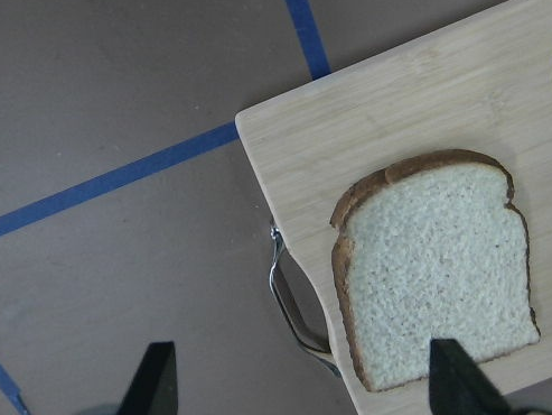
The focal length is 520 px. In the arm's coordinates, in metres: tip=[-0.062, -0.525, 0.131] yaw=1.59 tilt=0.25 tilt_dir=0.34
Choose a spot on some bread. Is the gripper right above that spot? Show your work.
Bread: at (430, 254)
Spot straight below the gripper: (264, 203)
Offset right in the image ≈ 0.086 m
Offset up in the image ≈ -0.023 m
Image right, in the arm's axes = (cos(yaw), sin(yaw)) = (cos(1.59), sin(1.59)) = (-0.019, 1.000)
Image up, in the arm's axes = (-sin(yaw), cos(yaw)) = (-1.000, -0.019)
Move = offset right * image right + offset up * image up = 0.086 * (-0.019, 1.000) + (-0.023) * (-1.000, -0.019) = (0.021, 0.086) m
Goal = tip + move = (-0.062, -0.525) + (0.021, 0.086) = (-0.041, -0.439) m
Length of the move = sqrt(0.021^2 + 0.086^2) = 0.089 m
Lined up (within 0.02 m)? 0.089 >= 0.02, so no
